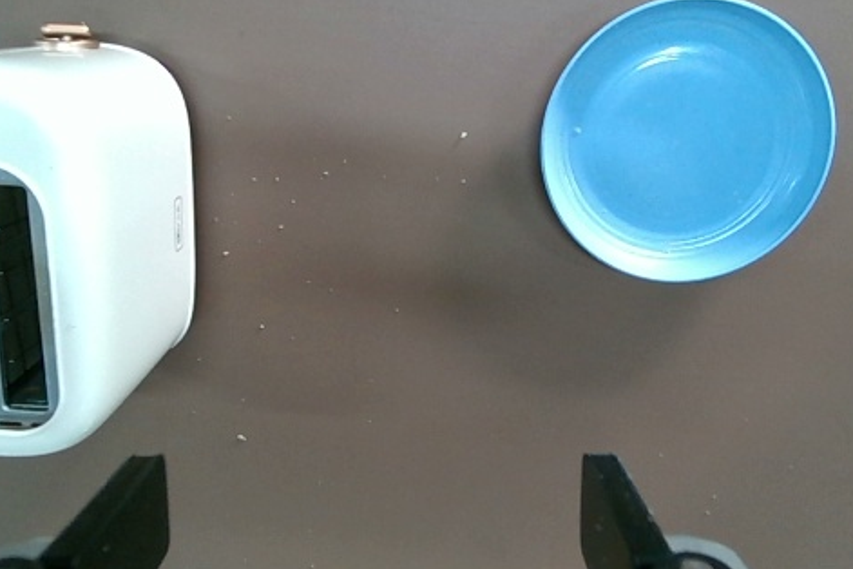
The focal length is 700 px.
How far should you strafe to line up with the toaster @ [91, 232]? Left 6.4 in.
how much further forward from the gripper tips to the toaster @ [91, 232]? 8.1 in.
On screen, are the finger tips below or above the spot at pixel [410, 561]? Above.
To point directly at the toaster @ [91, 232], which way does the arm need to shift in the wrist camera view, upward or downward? Up.
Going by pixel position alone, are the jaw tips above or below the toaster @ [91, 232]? Below.
